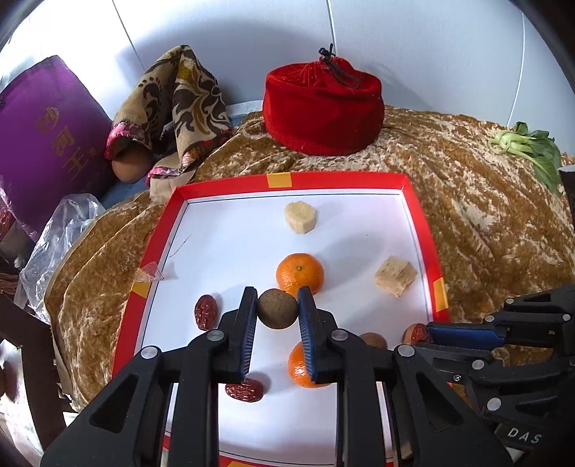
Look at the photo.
How much distance separates the camera from the red-rimmed tray at (371, 224)? Answer in a sentence.
Looking through the camera, the red-rimmed tray at (371, 224) is about 0.198 metres away.

Which of these two is further from the camera: the spot at (99, 138), the round brown fruit at (279, 309)? Answer in a sentence.
Given the spot at (99, 138) and the round brown fruit at (279, 309), the farther one from the lens is the spot at (99, 138).

Given the orange at (300, 275) and the spot at (167, 383), return the one closer to the camera. Answer in a sentence.
In the depth comparison of the orange at (300, 275) and the spot at (167, 383), the closer one is the spot at (167, 383).

So how far is the round brown fruit at (279, 309) from the spot at (99, 138)? Answer in a sentence.
The 3D distance between the round brown fruit at (279, 309) and the spot at (99, 138) comes to 0.424 metres.

What's the as-the-crow-flies distance from the red-rimmed tray at (371, 224) to the orange at (300, 275)? Answer in a sentence.
The orange at (300, 275) lies at a distance from the red-rimmed tray at (371, 224) of about 0.095 metres.

Tell me how far into the scene the spot at (306, 316) sits, measured from the camera. Answer in a sentence.
From the lens, the spot at (306, 316) is about 0.091 metres away.

is the camera less than 0.4 metres away from the spot at (370, 102)
yes

